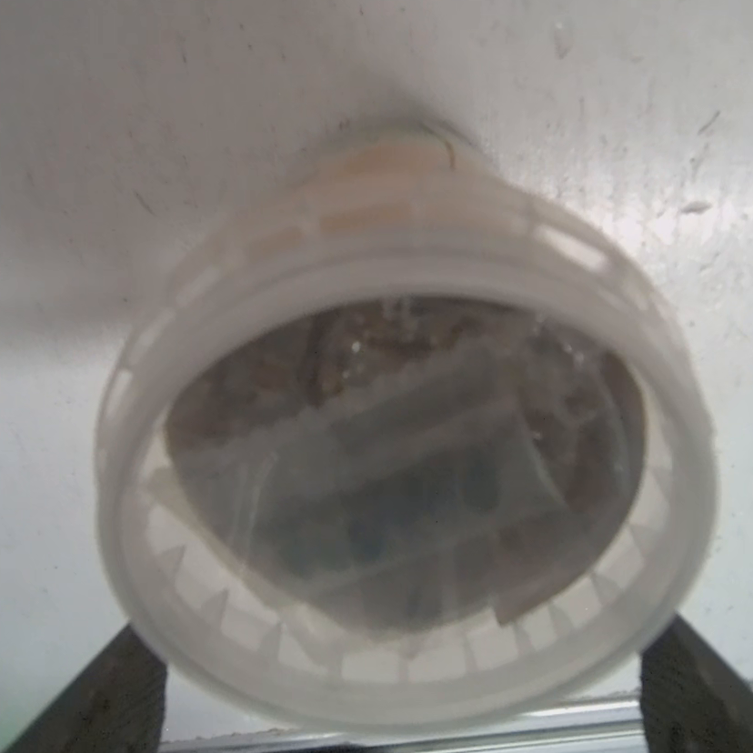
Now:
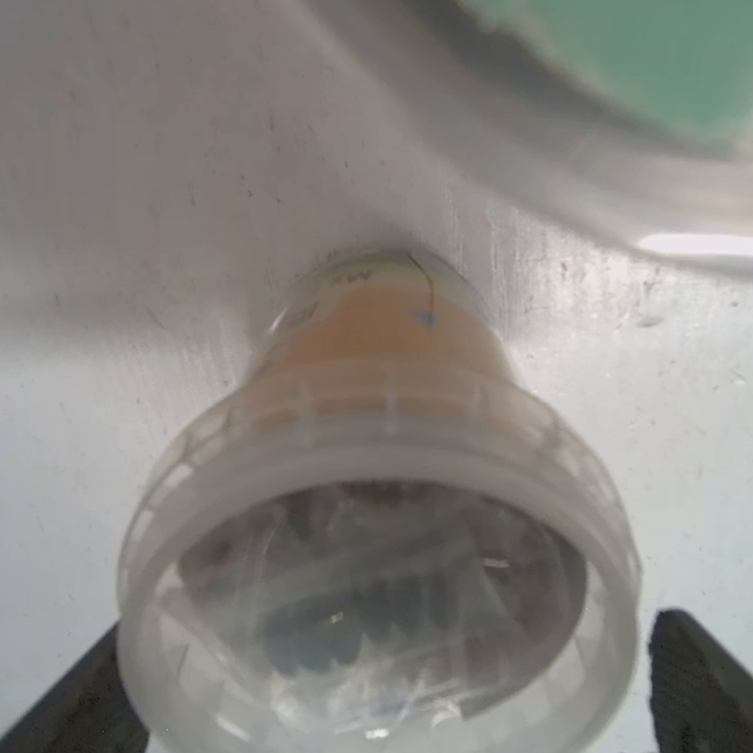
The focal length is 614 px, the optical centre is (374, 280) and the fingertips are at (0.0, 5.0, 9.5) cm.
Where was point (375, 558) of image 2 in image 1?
[400, 431]
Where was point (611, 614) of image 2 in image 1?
[677, 485]
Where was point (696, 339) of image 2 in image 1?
[744, 227]
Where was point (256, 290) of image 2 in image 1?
[256, 165]
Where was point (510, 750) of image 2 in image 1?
[554, 657]
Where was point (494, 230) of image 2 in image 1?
[527, 96]
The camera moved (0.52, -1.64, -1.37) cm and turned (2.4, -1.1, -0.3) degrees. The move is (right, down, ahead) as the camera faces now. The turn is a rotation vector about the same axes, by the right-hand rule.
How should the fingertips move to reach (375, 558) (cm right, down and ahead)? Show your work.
In image 1: (400, 431)
Lens distortion: small, but non-square pixels can throw off triangulation
Estimated depth ≈ 8.0 cm
Right of the camera ≈ 0.0 cm
Down from the camera ≈ 3.4 cm
From the fingertips = (right, down, depth) - fingertips = (0.0, 3.4, 8.0) - (0.0, 5.0, 9.5) = (0.0, -1.6, -1.5) cm
Between the fingers? no
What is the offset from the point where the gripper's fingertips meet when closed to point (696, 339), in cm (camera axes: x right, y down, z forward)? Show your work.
In image 1: (744, 227)
Lens distortion: small, but non-square pixels can throw off triangulation
Estimated depth ≈ 13.3 cm
Right of the camera ≈ 6.9 cm
Down from the camera ≈ 1.1 cm
From the fingertips = (right, down, depth) - fingertips = (6.9, 1.1, 13.3) - (0.0, 5.0, 9.5) = (6.9, -3.9, 3.8) cm
Between the fingers? no
